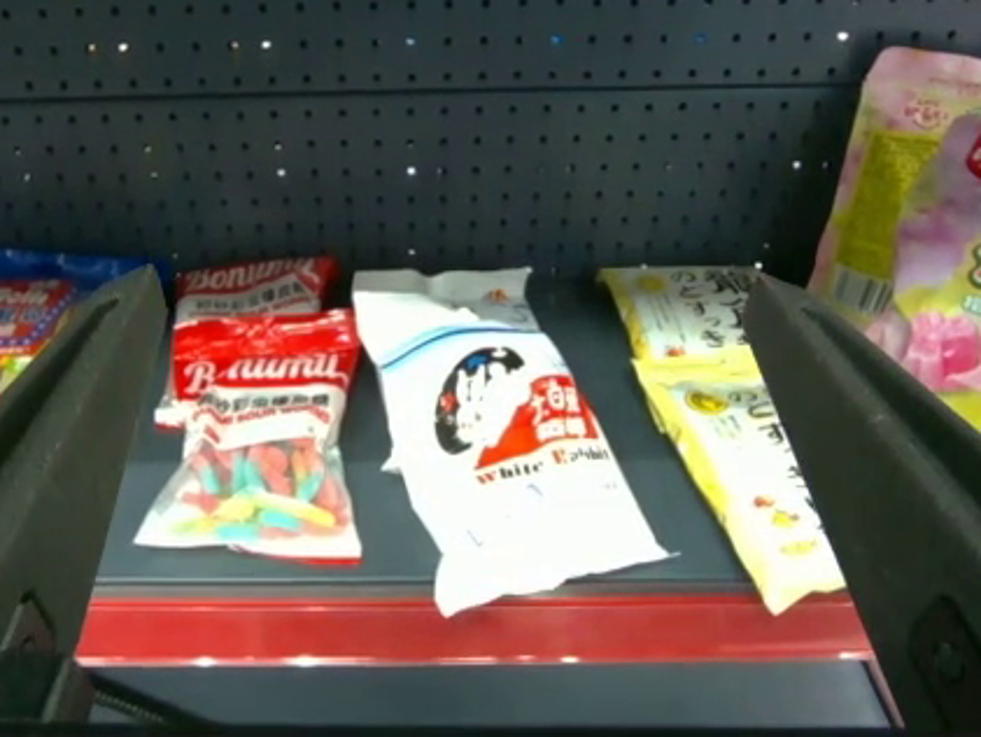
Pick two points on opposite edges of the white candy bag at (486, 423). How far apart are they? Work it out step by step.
Physical span ≈ 12.1 cm
Endpoints: (392, 455), (578, 393)
Apparent span = sqrt((578 - 392)^2 + (455 - 393)^2) = 196 px
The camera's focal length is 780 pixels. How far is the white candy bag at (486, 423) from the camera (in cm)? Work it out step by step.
Depth = focal length * physical span / apparent span = 780 * 12.1 / 196 = 48.2 cm
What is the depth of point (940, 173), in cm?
48.4
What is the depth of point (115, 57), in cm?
53.6
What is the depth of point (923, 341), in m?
0.50
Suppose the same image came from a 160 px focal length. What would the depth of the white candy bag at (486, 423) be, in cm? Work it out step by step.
Depth = focal length * physical span / apparent span = 160 * 12.1 / 196 = 9.9 cm
